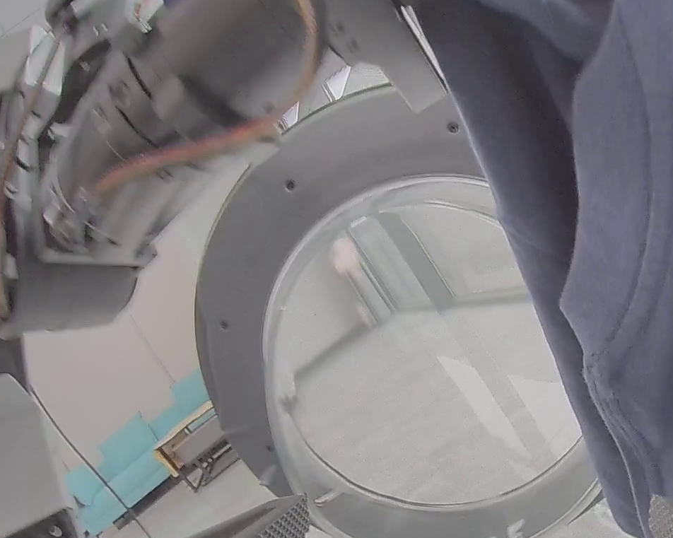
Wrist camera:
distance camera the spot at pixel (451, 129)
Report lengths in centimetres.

25.6 centimetres.

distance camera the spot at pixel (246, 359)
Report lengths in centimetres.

32.3 centimetres.

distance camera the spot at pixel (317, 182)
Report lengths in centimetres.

28.6 centimetres.

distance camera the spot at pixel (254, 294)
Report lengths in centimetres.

31.2 centimetres.

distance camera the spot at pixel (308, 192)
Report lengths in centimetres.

28.9 centimetres.

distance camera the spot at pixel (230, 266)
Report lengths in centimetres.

31.5 centimetres.

